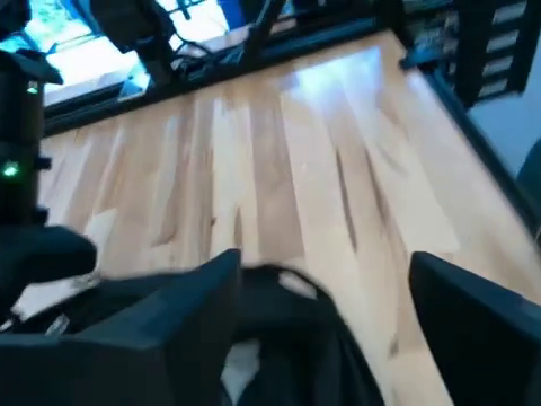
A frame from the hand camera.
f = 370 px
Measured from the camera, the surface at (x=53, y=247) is 28 cm away.
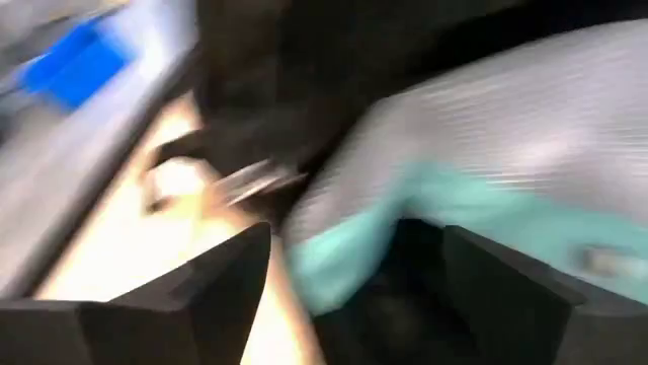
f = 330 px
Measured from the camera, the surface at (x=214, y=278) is 7 cm away.
